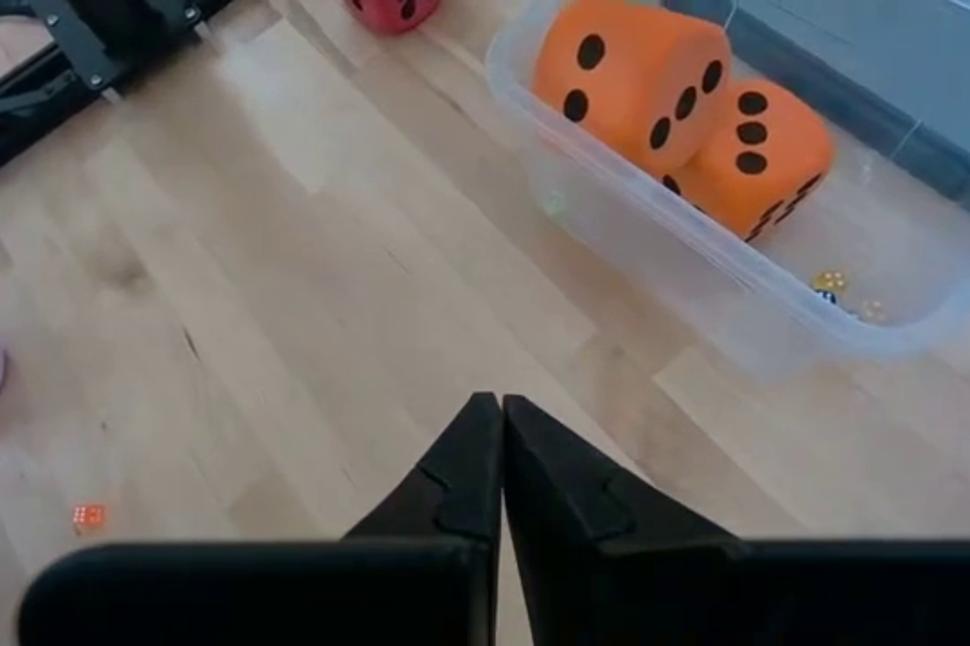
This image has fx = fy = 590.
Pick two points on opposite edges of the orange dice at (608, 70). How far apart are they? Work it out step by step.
Actual span ≈ 10.8 cm
Opposite edges: (543, 47), (721, 111)
Apparent span = √((721 − 543)² + (111 − 47)²) = 189 px
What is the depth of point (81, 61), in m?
0.540
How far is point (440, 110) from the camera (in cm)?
49.1
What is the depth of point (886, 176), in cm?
41.2
